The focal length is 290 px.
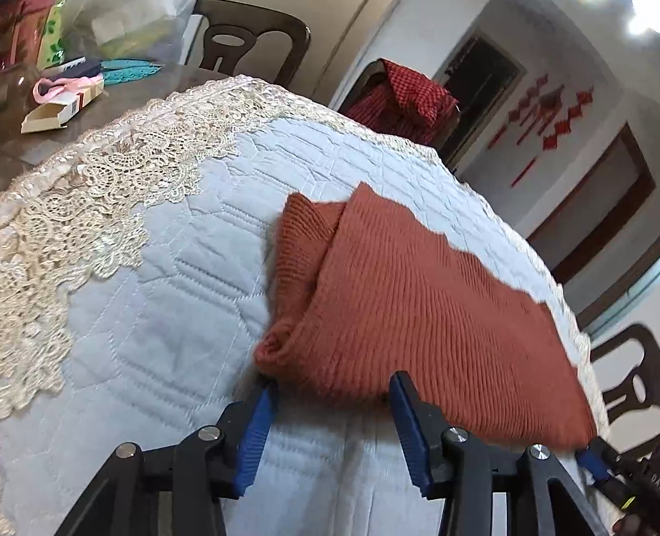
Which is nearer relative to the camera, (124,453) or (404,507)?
(124,453)

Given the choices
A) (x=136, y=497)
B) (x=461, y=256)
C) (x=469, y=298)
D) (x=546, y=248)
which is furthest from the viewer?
(x=546, y=248)

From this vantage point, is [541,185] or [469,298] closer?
[469,298]

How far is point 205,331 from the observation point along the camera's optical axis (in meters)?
0.120

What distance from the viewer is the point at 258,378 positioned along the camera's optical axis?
116 millimetres

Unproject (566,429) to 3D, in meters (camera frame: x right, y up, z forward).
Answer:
(0.213, -0.135, 0.166)

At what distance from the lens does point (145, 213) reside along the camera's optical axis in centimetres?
15.0

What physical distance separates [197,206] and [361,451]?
0.169m

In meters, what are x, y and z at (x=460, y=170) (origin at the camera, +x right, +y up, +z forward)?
(1.558, 1.224, 3.183)

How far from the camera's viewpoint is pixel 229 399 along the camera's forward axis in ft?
0.345

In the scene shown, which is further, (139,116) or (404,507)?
(139,116)

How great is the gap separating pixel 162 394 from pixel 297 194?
0.140 metres

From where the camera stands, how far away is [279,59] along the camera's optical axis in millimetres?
596

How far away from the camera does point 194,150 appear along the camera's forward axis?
0.217 m

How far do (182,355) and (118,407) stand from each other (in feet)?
0.120

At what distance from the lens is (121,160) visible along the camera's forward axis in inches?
6.95

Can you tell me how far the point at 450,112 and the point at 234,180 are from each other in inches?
37.16

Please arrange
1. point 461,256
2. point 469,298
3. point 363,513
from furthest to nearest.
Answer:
point 461,256 → point 469,298 → point 363,513

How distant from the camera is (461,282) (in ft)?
0.763

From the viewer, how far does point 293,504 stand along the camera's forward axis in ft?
0.278

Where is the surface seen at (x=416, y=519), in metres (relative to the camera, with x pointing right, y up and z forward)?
(0.041, -0.115, 0.095)

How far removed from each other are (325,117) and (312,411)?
1.499ft

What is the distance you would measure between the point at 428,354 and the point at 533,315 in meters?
0.219
